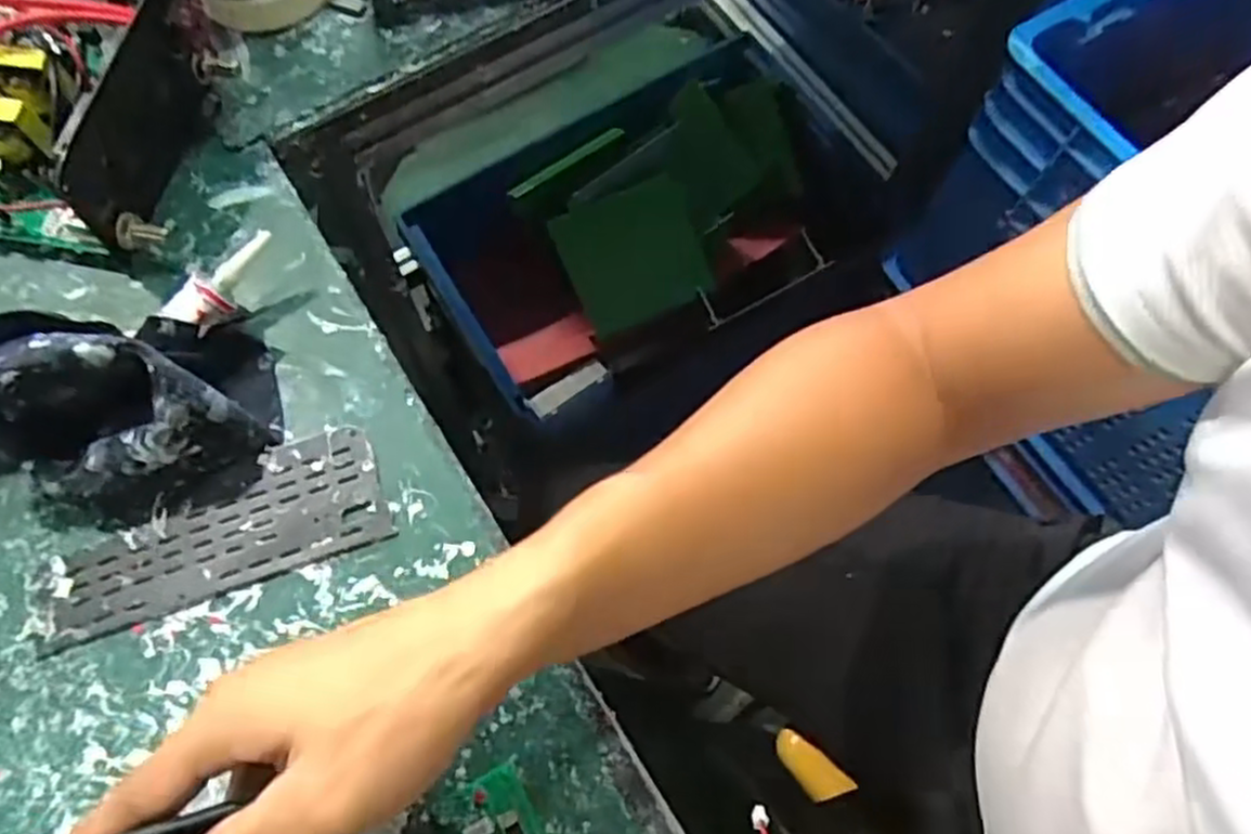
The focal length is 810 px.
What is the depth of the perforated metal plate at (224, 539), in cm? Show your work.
Edge pixels: (48, 597), (380, 480)
Real size ≈ 15.5 cm
Size in the image = √((380 - 48)² + (597 - 480)²) = 352 px
Depth = focal length · real size / size in the image = 810 · 15.5 / 352 = 35.7 cm
